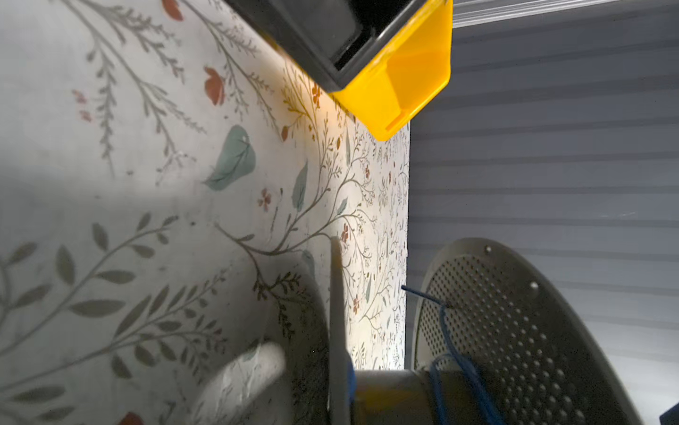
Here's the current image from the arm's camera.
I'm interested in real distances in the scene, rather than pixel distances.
* **the spot at [383, 315] to the spot at [330, 165] dist:** 10.5 inches
* **depth to the spot at [174, 283]:** 3.9 inches
* **how much farther the spot at [383, 315] is than the spot at [43, 5]:** 14.2 inches
* **the spot at [222, 216] camera range:** 4.8 inches
* **further back: the spot at [310, 309] or the spot at [668, 30]:** The spot at [668, 30]
* **the spot at [174, 283] to the spot at [668, 30] dist:** 33.7 inches
